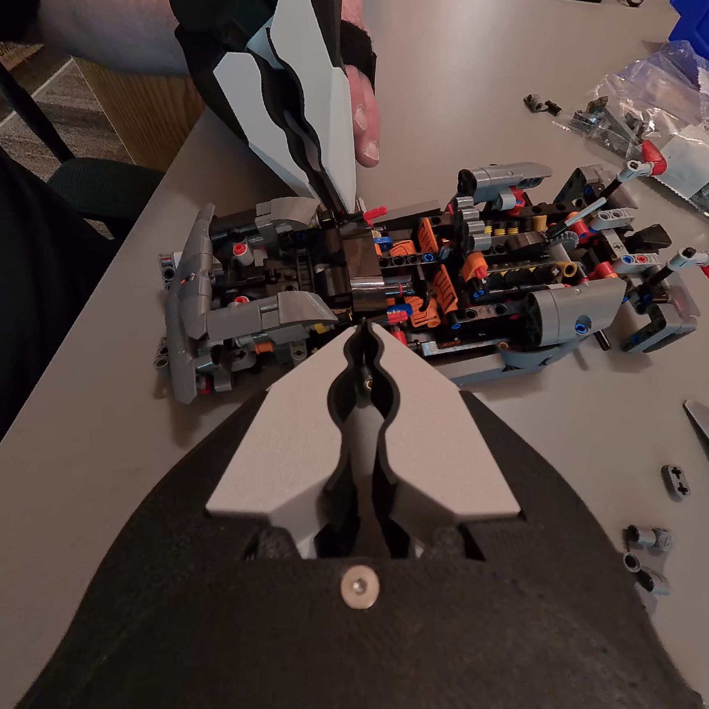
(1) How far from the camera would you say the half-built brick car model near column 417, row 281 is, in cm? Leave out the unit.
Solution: 17.1
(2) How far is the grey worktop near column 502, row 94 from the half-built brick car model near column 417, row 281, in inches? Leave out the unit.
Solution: 10.4
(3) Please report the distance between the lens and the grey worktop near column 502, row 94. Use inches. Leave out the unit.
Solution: 12.0
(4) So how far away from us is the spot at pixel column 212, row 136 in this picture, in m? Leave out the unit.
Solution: 0.265
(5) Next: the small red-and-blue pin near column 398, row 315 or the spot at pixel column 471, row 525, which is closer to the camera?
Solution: spot at pixel column 471, row 525
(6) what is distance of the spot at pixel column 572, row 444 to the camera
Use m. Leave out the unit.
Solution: 0.164
